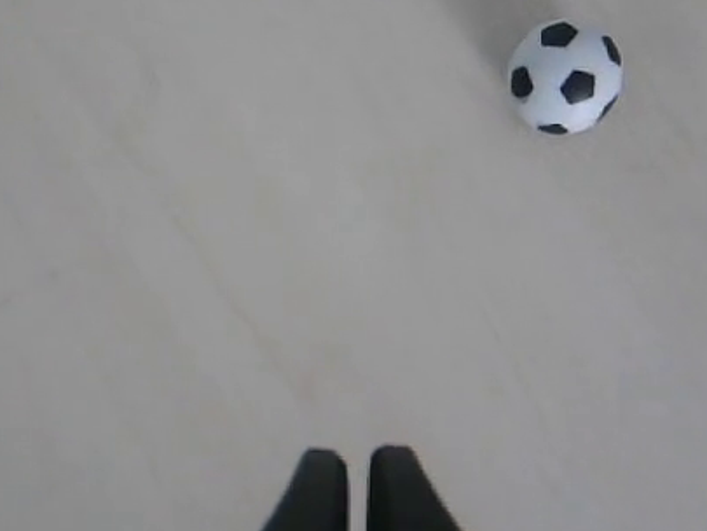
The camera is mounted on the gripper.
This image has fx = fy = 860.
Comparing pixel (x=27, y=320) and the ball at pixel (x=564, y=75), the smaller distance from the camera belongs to the ball at pixel (x=564, y=75).
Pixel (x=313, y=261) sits 12 inches from the camera.
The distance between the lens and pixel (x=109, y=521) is 12 inches.
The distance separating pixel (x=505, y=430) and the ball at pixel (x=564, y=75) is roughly 5 inches.
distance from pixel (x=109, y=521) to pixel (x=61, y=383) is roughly 2 inches
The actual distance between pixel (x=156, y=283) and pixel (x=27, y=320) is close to 2 inches.
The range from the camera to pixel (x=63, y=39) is 13 inches.
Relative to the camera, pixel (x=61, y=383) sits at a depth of 12 inches.
